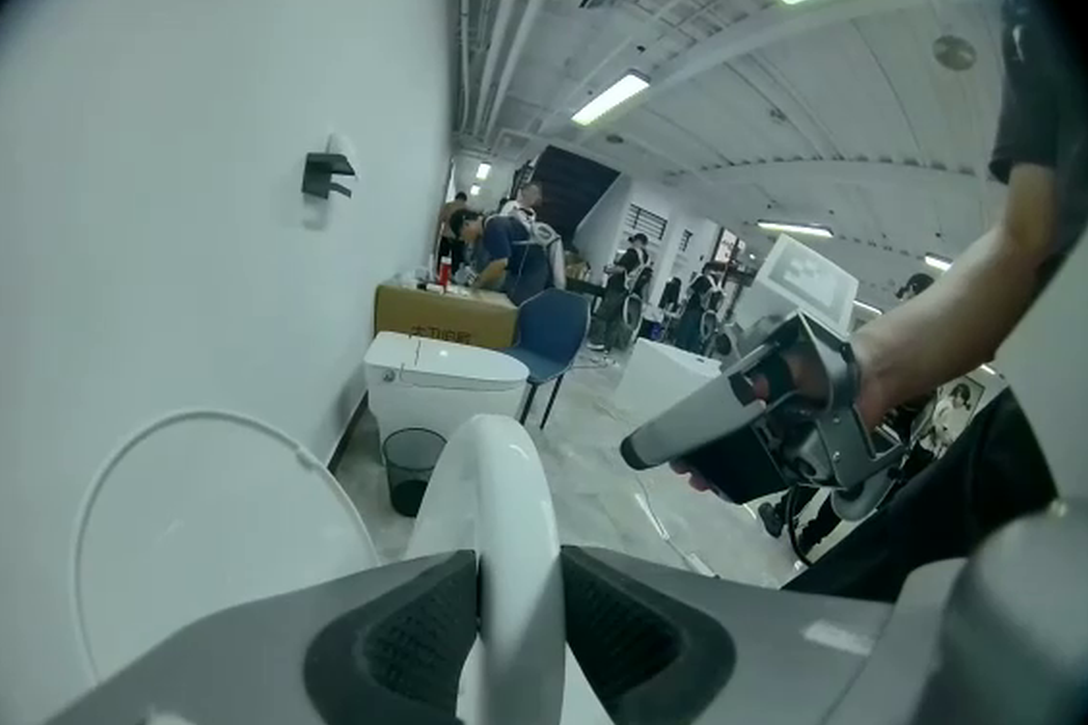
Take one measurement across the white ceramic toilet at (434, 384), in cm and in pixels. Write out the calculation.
Real span: about 59.9 cm
Edge pixels: (367, 387), (526, 382)
Span in the image = sqrt((526 - 367)^2 + (387 - 382)^2) = 159 px
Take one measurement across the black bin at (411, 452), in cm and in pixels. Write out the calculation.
Real span: about 28.2 cm
Edge pixels: (392, 500), (420, 428)
Span in the image = sqrt((420 - 392)^2 + (500 - 428)^2) = 77 px
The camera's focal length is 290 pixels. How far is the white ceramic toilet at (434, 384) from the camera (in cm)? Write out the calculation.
Distance from the camera = focal length * real span / span in the image = 290 * 59.9 / 159 = 109.3 cm
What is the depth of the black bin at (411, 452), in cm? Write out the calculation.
Distance from the camera = focal length * real span / span in the image = 290 * 28.2 / 77 = 106.2 cm
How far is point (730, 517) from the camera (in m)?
1.372
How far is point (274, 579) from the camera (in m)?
0.176
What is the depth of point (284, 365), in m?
0.629
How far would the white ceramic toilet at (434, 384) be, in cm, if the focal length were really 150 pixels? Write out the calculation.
Distance from the camera = focal length * real span / span in the image = 150 * 59.9 / 159 = 56.5 cm
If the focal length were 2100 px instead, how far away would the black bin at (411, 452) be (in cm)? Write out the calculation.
Distance from the camera = focal length * real span / span in the image = 2100 * 28.2 / 77 = 769.1 cm
